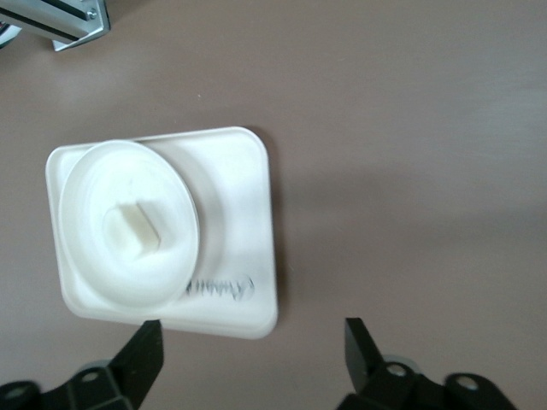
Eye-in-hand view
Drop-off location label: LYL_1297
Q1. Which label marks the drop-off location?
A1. The drop-off location label is LYL_1297.

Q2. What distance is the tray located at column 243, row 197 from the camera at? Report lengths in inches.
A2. 14 in.

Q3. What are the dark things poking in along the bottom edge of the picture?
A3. They look like the black fingers of a gripper.

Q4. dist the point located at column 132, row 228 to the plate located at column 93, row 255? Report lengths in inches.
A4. 4 in.

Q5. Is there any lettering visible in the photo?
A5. Yes, there is.

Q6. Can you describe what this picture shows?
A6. A small white block sits on a round white plate, which rests on a white rectangular tray on a grey-brown surface, with black gripper fingers at the bottom.

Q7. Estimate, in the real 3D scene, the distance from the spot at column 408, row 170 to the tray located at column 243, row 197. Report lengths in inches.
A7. 6 in.

